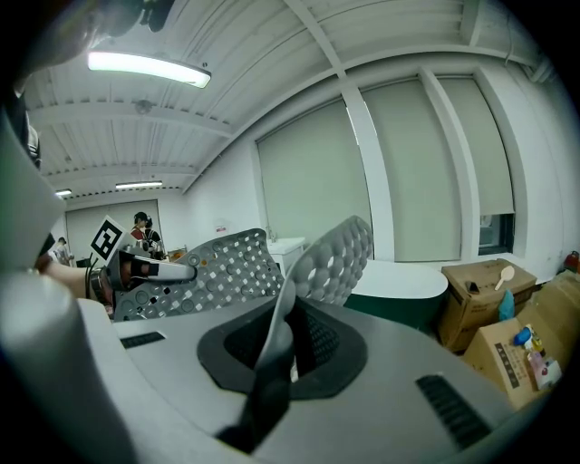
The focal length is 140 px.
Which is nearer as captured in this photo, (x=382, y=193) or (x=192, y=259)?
(x=192, y=259)

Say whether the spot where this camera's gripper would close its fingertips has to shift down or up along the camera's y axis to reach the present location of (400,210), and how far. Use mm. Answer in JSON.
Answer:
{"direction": "up", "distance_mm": 266}

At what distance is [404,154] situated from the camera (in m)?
1.081

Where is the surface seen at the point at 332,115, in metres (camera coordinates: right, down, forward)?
(0.534, -1.480, 1.410)

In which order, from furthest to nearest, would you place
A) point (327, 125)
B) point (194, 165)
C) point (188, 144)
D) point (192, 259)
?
1. point (194, 165)
2. point (188, 144)
3. point (327, 125)
4. point (192, 259)

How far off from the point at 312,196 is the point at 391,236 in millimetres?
1063

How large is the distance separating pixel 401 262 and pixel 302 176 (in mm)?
1643

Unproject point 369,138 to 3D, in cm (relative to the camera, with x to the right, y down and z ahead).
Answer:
(82.0, -96.4, 114.8)

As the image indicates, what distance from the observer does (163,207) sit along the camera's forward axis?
12.602 feet

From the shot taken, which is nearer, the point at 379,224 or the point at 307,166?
the point at 379,224

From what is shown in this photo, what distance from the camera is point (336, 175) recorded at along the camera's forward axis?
1.544 m

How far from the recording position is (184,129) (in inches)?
65.31

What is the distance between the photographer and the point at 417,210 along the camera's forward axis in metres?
1.111

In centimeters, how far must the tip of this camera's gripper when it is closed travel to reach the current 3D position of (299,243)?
156.9

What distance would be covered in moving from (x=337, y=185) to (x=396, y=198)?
0.685 metres

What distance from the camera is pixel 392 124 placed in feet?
3.497

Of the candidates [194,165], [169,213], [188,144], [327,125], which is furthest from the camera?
[169,213]

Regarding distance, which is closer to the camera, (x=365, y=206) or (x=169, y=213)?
(x=365, y=206)

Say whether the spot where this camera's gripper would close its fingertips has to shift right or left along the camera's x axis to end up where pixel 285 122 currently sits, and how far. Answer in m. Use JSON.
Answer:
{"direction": "left", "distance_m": 0.077}

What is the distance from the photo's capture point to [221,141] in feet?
7.417

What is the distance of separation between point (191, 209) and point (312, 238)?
4.375 metres

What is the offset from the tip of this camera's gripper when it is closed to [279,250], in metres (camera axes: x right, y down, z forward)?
(-0.107, 0.154, 1.303)

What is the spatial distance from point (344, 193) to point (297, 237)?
0.881 meters

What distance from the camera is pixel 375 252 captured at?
131.0 centimetres

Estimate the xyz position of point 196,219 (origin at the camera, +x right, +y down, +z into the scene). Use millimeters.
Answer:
(-3051, -355, 3911)

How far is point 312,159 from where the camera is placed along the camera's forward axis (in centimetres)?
168.2

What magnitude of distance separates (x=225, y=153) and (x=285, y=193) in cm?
177.3
